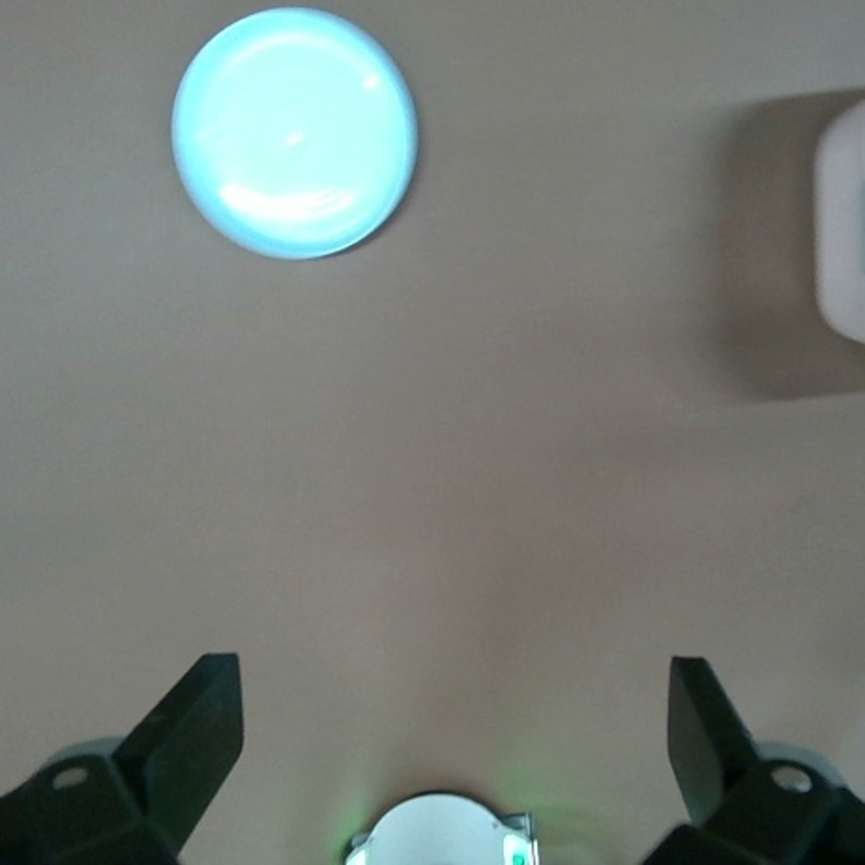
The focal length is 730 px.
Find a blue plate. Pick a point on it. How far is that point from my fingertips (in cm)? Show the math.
Where the fingertips would meet: at (454, 698), depth ≈ 16.4 cm
Blue plate: at (293, 107), depth ≈ 57.5 cm
Forward = object depth − fingertip depth = 57.5 − 16.4 = 41.1 cm
Right of the fingertips ≈ -15.5 cm
Down from the fingertips ≈ -31.4 cm
Total distance = √(forward² + right² + down²) = √(41.1² + (-15.5)² + (-31.4)²) = 54.0 cm
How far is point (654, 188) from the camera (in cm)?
61.1
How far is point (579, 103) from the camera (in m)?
0.59
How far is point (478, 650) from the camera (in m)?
0.70
